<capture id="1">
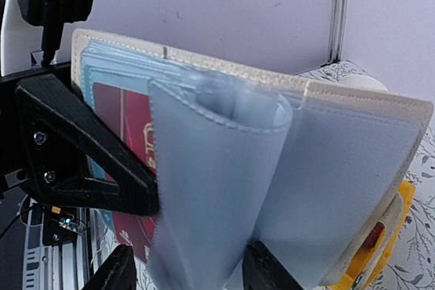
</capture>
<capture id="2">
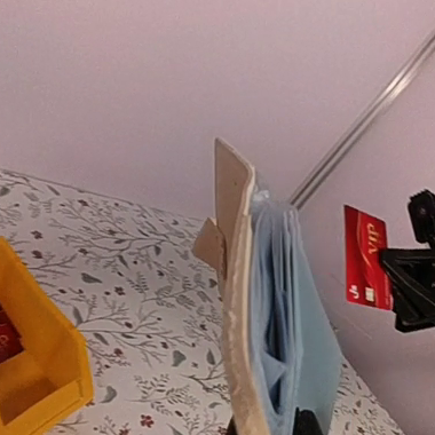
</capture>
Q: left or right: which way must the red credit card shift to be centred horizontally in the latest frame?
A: left
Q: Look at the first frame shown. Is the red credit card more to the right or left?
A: left
